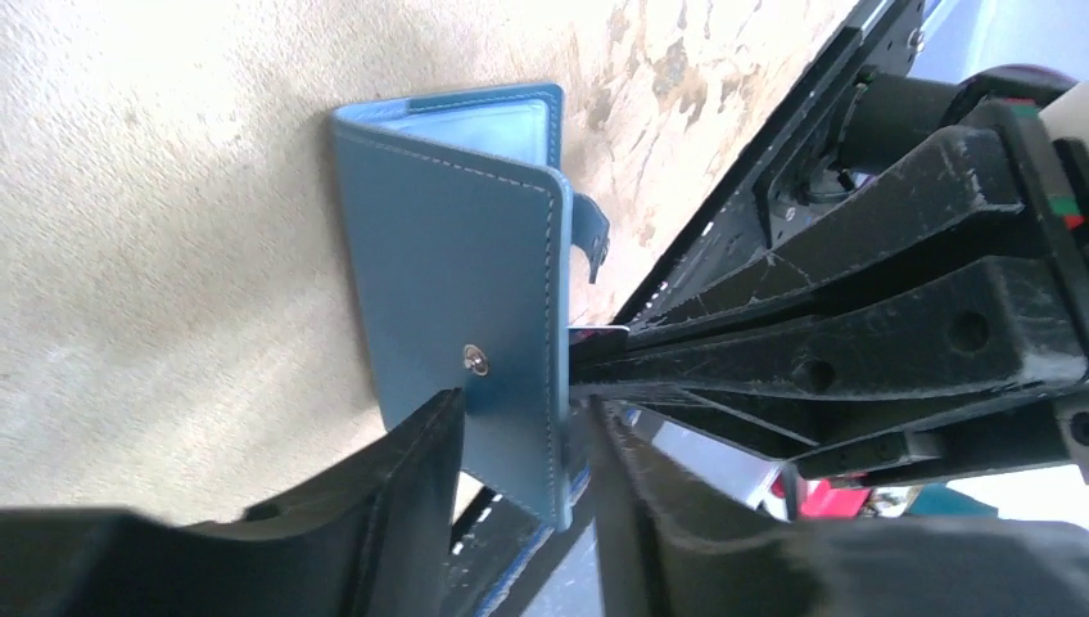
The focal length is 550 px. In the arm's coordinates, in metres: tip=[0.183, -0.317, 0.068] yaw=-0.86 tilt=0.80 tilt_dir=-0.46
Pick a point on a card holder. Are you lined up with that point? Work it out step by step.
Card holder: at (462, 205)
Going straight down, the gripper lands at: (523, 404)
Gap right in the picture ≈ -0.008 m
Gap up in the picture ≈ 0.055 m
Picture right, in the arm's axes = (cos(yaw), sin(yaw)) = (cos(-0.86), sin(-0.86)) = (0.652, -0.758)
Picture up, in the arm's axes = (-sin(yaw), cos(yaw)) = (0.758, 0.652)
Move = gap right × picture right + gap up × picture up = -0.008 × (0.652, -0.758) + 0.055 × (0.758, 0.652) = (0.036, 0.042) m
Goal = tip + move = (0.183, -0.317) + (0.036, 0.042) = (0.219, -0.275) m
Length of the move = √(0.036² + 0.042²) = 0.055 m
Lined up (within 0.02 m)? 0.055 ≥ 0.02, so no
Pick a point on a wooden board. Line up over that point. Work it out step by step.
Wooden board: at (186, 397)
Going straight down, the gripper lands at: (523, 404)
Gap right in the picture ≈ -0.065 m
Gap up in the picture ≈ 0.001 m
Picture right, in the arm's axes = (cos(yaw), sin(yaw)) = (cos(-0.86), sin(-0.86)) = (0.652, -0.758)
Picture up, in the arm's axes = (-sin(yaw), cos(yaw)) = (0.758, 0.652)
Move = gap right × picture right + gap up × picture up = -0.065 × (0.652, -0.758) + 0.001 × (0.758, 0.652) = (-0.042, 0.050) m
Goal = tip + move = (0.183, -0.317) + (-0.042, 0.050) = (0.141, -0.267) m
Length of the move = √((-0.042)² + 0.050²) = 0.065 m
Lined up to begin with (within 0.02 m)? 0.065 ≥ 0.02, so no
